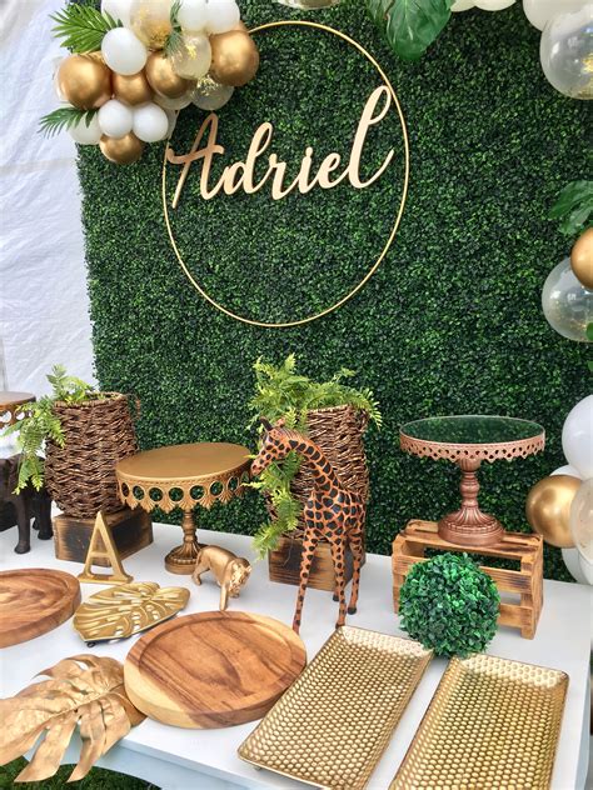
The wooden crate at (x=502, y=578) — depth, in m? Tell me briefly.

That's 1.80 meters.

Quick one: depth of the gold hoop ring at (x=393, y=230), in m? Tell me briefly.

The camera is 2.13 meters from the gold hoop ring at (x=393, y=230).

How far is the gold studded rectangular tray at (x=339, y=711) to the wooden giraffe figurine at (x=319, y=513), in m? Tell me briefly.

0.38 meters

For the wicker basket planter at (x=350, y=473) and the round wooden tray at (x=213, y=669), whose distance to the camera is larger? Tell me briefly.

The wicker basket planter is the more distant one.

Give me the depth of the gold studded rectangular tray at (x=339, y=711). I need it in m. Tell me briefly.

About 1.60 meters.

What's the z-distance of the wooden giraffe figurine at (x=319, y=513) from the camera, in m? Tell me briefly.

Close to 1.82 meters.

